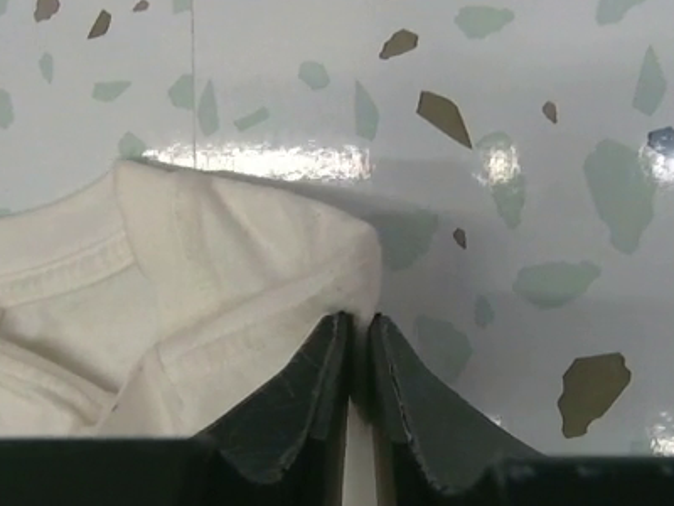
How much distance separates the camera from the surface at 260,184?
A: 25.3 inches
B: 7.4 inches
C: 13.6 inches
B: 7.4 inches
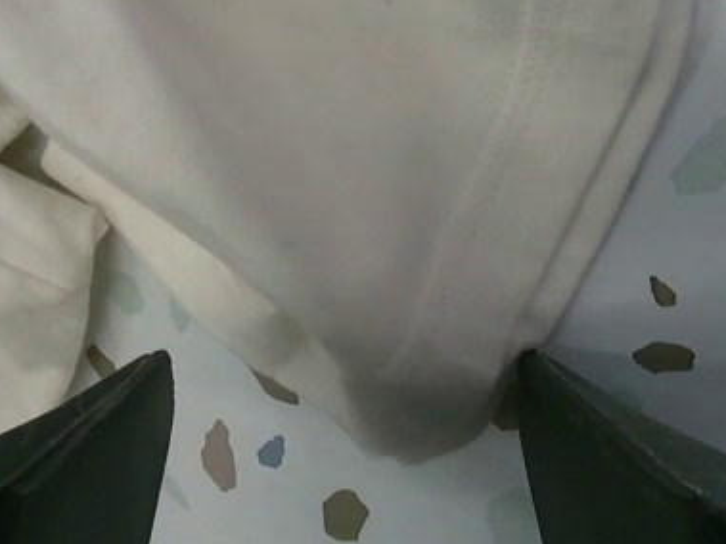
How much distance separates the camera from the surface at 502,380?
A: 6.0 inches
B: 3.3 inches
A: 6.0 inches
